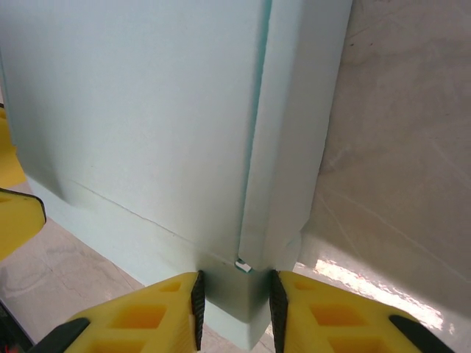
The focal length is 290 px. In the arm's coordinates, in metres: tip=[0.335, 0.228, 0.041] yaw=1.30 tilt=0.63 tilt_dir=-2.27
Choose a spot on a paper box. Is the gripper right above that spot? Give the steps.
Paper box: at (147, 109)
Going straight down, the gripper lands at: (236, 286)
Error right in the image ≈ -0.022 m
Error up in the image ≈ 0.055 m
Image right, in the arm's axes = (cos(yaw), sin(yaw)) = (cos(1.30), sin(1.30)) = (0.267, 0.964)
Image up, in the arm's axes = (-sin(yaw), cos(yaw)) = (-0.964, 0.267)
Move = error right × image right + error up × image up = -0.022 × (0.267, 0.964) + 0.055 × (-0.964, 0.267) = (-0.059, -0.007) m
New position = tip + move = (0.335, 0.228) + (-0.059, -0.007) = (0.276, 0.221) m
Distance to move = √((-0.059)² + (-0.007)²) = 0.059 m
Lined up (within 0.02 m)? 0.059 ≥ 0.02, so no
